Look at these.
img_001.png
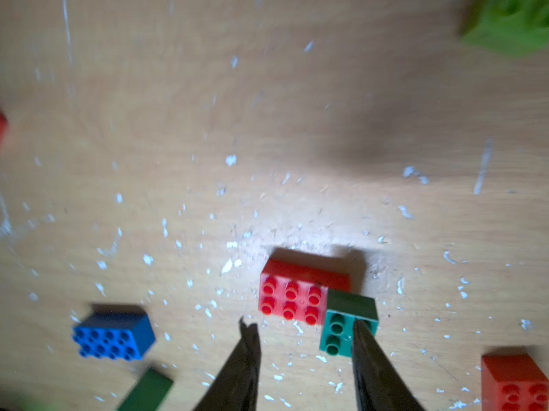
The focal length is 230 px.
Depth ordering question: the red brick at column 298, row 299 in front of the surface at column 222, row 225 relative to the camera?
Yes
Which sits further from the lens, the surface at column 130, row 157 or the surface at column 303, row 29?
surface at column 130, row 157
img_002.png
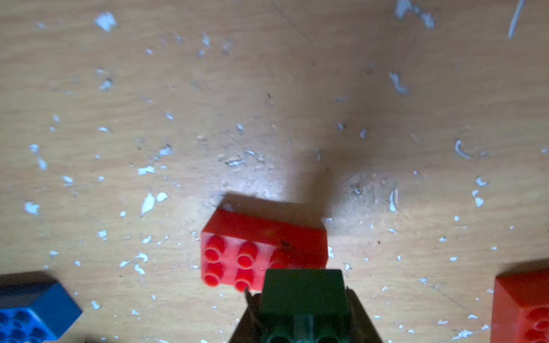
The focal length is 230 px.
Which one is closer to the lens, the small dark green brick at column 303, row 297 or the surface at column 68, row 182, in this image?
small dark green brick at column 303, row 297
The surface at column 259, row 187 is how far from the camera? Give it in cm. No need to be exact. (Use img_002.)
12
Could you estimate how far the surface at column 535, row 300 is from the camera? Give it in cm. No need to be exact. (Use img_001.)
14
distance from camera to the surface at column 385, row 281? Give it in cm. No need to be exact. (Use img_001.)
16
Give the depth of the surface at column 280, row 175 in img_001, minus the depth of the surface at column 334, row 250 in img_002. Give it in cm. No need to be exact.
3
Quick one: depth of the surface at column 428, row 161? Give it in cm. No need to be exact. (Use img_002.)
10
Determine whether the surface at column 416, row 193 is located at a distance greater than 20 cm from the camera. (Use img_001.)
No
